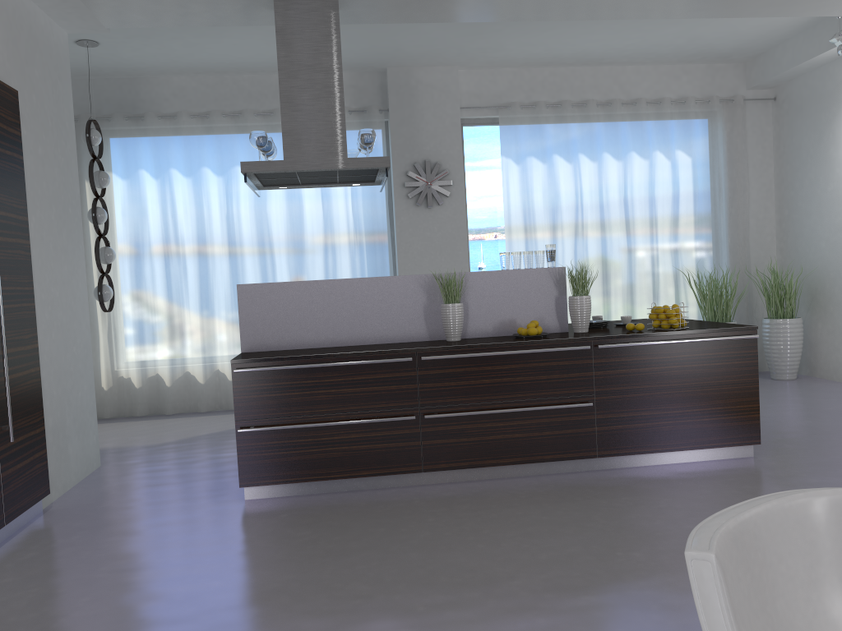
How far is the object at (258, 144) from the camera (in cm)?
493.3
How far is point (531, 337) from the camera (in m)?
4.735
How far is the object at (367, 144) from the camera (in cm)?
505.3
